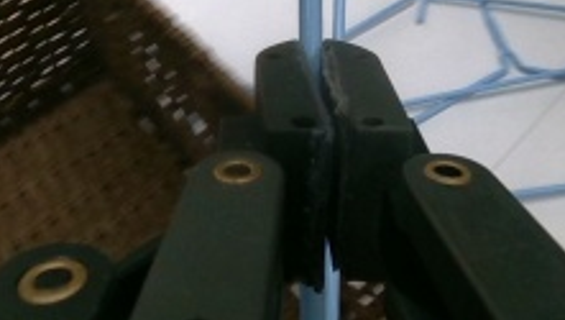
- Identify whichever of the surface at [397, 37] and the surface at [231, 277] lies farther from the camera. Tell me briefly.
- Looks like the surface at [397, 37].
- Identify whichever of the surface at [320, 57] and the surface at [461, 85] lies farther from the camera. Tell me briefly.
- Looks like the surface at [461, 85].
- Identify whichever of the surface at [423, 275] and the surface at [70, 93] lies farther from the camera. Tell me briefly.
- Looks like the surface at [70, 93].
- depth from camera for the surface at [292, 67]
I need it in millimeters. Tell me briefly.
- The depth is 109 mm.
